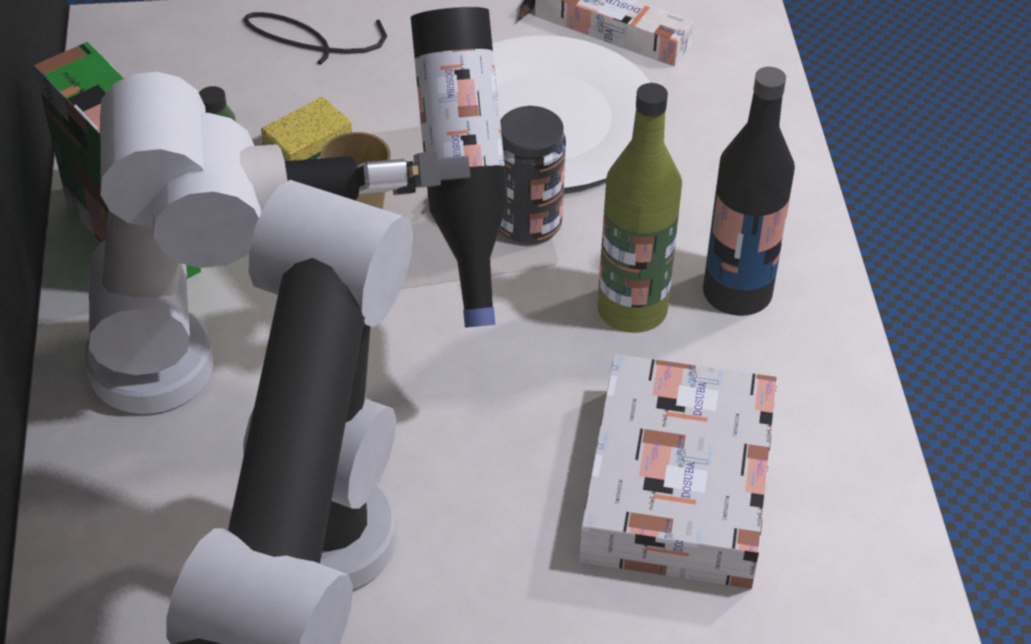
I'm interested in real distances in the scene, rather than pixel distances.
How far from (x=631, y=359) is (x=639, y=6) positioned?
1.932 ft

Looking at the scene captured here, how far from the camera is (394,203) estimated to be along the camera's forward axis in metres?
2.070

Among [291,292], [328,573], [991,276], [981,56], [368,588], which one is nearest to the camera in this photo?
[328,573]

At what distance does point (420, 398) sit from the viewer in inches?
74.04

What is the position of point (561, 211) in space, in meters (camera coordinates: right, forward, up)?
(0.051, 2.024, 0.122)

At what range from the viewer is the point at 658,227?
1.832m

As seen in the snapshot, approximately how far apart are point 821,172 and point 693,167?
0.148 metres

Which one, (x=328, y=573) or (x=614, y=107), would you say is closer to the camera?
(x=328, y=573)

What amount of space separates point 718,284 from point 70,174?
70.9 cm

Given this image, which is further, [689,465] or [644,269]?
[644,269]

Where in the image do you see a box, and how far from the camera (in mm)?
[680, 472], 1748 mm

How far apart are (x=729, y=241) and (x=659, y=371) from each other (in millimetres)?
163

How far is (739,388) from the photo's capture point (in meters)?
1.819

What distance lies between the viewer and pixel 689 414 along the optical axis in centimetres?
179.5

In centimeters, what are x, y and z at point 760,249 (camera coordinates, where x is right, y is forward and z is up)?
(25.2, 188.9, 7.5)

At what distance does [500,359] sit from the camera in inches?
75.50

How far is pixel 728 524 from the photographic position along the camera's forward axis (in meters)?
1.708

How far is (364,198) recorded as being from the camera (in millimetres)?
2008
